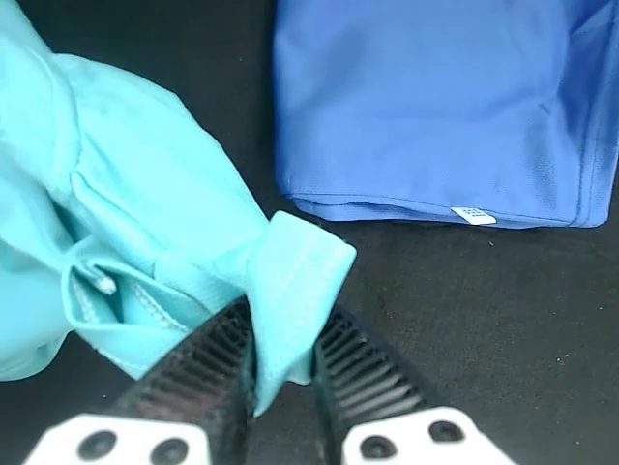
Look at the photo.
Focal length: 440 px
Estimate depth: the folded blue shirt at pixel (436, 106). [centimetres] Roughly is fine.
roughly 22 cm

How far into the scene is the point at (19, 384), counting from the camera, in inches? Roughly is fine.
roughly 10 in

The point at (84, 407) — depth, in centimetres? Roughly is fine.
roughly 27 cm

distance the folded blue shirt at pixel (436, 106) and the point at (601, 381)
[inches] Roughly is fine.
roughly 9 in

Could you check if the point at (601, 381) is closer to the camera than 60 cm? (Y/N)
Y

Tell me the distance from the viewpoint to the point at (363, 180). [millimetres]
roughly 220 mm

